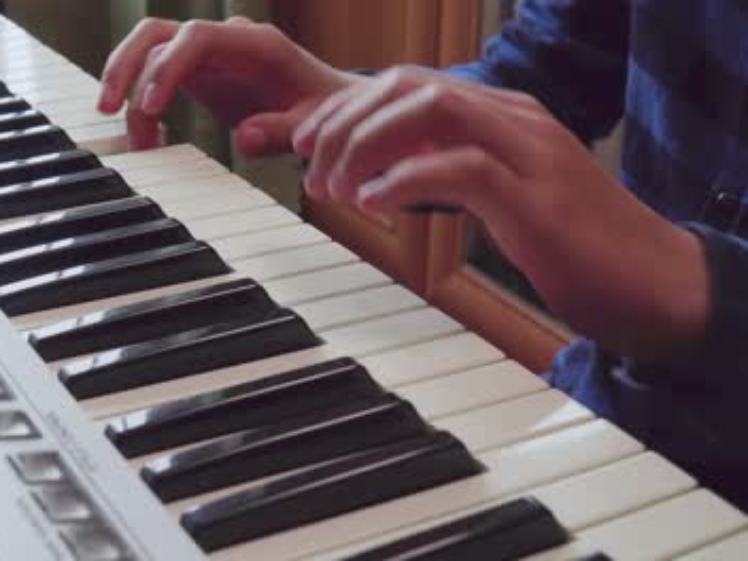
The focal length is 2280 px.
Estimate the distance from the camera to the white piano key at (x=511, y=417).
I'd estimate 0.675 metres.

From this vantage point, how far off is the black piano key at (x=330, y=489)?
It's about 0.634 metres away.

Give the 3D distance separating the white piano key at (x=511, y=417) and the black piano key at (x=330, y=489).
I'd say 0.071 metres.

